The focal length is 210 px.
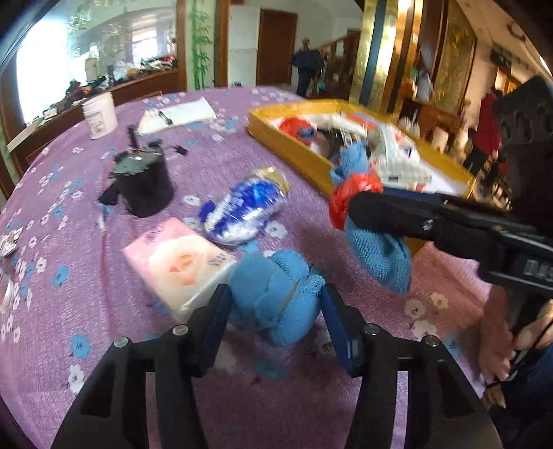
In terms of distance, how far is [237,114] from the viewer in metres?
0.41

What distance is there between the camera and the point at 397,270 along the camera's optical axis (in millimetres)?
88

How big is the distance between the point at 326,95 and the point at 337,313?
3.57 m

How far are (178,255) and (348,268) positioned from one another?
0.428 feet

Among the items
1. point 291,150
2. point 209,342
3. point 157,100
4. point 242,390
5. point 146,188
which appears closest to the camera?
point 209,342

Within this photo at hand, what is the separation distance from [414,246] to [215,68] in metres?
1.46

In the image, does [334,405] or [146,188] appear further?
[146,188]

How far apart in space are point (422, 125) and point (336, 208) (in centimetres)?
316.8

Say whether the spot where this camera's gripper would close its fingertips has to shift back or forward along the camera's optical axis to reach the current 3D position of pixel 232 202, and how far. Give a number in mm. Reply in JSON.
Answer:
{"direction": "forward", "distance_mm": 44}

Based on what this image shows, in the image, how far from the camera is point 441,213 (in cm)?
7.0

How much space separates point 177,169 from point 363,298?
0.26 metres

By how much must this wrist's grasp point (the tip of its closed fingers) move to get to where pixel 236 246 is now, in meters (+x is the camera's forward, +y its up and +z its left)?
(0.043, 0.024, 0.033)

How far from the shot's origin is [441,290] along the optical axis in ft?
0.48

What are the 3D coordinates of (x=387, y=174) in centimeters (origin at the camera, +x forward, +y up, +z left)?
(18.2, 5.7, -10.9)

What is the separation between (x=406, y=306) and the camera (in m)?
0.14

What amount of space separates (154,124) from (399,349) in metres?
0.53

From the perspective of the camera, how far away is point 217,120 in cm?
38.5

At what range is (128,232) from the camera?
6.83 inches

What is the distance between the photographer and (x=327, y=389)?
0.330 ft

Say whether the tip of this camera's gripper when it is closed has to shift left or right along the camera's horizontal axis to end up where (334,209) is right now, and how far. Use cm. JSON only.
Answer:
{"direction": "right", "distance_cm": 3.3}

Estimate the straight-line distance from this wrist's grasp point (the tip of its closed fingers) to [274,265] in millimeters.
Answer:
23

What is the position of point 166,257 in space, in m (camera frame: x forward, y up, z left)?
(0.130, -0.016, 0.075)

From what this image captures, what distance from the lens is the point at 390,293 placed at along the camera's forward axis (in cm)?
14.8

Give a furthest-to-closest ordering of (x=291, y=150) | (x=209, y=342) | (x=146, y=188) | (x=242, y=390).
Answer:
(x=291, y=150) → (x=146, y=188) → (x=242, y=390) → (x=209, y=342)

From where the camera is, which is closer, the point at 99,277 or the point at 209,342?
the point at 209,342

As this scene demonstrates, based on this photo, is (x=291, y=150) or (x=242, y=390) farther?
(x=291, y=150)

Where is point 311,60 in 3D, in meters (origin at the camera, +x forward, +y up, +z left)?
(2.247, 2.445, -0.508)
